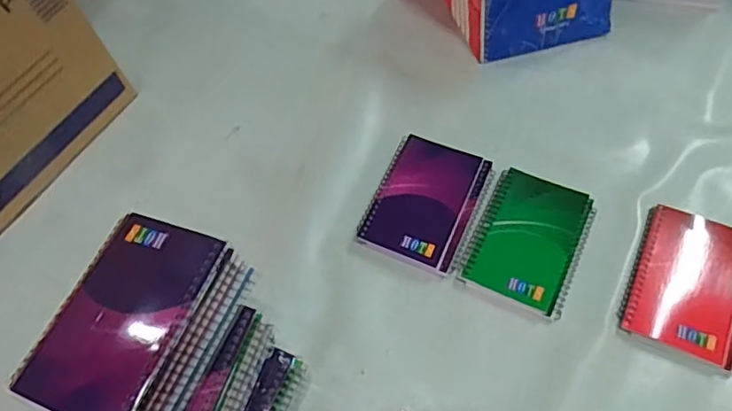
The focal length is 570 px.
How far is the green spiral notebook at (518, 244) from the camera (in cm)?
53.5
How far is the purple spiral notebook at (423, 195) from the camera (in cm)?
56.4
